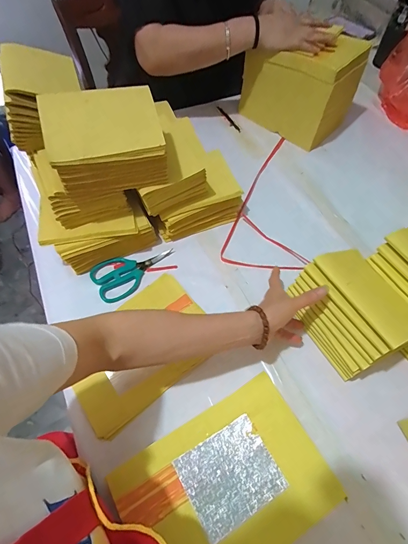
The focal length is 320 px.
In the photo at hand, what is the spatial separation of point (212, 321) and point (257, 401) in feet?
0.387

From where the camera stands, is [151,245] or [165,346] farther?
[151,245]

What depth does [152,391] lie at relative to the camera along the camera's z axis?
0.472m

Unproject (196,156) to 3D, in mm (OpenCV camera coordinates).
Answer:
(-15, -228, 627)

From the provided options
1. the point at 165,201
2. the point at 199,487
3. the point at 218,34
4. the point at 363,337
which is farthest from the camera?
the point at 218,34

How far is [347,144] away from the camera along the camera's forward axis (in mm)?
807

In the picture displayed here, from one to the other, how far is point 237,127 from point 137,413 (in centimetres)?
71.4

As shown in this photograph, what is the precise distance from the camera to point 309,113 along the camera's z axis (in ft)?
2.408

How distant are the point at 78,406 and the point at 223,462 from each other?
22.1cm

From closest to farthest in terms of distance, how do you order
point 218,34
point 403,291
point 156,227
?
point 403,291, point 156,227, point 218,34

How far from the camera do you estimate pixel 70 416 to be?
45.1 centimetres

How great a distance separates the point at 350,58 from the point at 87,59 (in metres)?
0.963

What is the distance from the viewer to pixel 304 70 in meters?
0.681

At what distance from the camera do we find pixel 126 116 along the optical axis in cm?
49.9

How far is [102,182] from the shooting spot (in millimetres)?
484

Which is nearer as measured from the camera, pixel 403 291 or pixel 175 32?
pixel 403 291

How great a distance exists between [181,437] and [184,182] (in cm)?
38.5

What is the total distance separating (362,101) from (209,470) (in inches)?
38.81

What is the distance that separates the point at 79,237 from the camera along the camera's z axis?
0.536 m

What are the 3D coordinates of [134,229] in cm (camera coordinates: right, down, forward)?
(-12.3, -7.4, 56.0)

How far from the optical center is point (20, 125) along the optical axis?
0.496 meters

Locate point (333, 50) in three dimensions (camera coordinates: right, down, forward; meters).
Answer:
(0.283, -0.485, 0.693)

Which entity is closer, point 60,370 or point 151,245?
point 60,370
